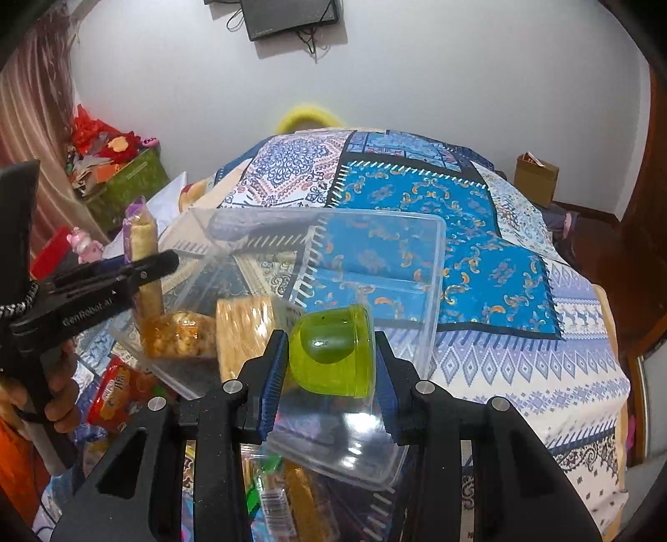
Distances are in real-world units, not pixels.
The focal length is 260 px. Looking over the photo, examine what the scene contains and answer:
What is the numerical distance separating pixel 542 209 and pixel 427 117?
65.7cm

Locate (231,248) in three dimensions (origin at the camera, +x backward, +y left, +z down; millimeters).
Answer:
(-307, 119, -35)

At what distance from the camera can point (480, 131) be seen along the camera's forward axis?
35.76 inches

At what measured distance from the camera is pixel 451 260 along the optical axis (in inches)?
8.57

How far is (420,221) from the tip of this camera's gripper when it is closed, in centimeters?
10.0

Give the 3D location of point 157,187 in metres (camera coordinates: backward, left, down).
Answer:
(-1.292, 1.054, -0.559)

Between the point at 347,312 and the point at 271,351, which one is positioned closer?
the point at 271,351

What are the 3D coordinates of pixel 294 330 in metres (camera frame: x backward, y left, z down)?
(-0.120, 0.015, 0.025)

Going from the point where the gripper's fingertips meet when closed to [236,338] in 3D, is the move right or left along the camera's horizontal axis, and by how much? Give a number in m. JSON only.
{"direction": "left", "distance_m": 0.048}

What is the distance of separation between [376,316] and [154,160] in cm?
168.6

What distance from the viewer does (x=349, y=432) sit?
14.4 cm

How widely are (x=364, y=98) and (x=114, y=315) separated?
1.198m

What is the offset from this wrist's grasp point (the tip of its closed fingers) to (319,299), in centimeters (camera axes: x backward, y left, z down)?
(-9.7, 0.7, -1.7)

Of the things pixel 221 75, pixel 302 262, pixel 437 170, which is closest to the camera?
pixel 302 262

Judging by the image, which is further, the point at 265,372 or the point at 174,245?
the point at 174,245

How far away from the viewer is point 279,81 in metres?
0.921

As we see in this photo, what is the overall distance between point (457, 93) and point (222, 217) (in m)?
1.125

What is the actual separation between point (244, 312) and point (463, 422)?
0.116 m

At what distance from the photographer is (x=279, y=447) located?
0.099m

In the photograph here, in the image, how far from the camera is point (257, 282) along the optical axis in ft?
0.848

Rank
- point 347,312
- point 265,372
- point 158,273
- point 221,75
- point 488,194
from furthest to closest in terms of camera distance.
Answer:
point 221,75, point 488,194, point 158,273, point 347,312, point 265,372

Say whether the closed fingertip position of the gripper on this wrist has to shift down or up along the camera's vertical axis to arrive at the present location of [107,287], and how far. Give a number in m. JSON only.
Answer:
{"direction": "up", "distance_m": 0.031}

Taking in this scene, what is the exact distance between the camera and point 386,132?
44.4 cm

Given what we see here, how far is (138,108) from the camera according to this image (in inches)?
39.37

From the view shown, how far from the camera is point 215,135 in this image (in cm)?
116.2

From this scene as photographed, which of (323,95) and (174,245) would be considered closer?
(174,245)

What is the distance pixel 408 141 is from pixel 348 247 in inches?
11.79
